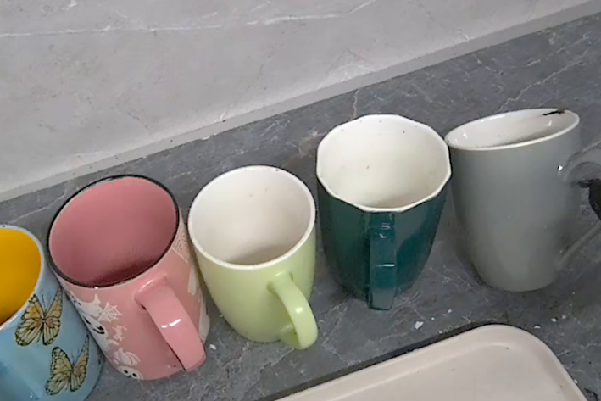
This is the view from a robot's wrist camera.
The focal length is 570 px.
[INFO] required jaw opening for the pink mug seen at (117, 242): 3.0 in.
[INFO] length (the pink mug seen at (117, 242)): 5.3 in.
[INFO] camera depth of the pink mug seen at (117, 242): 15.7 in.
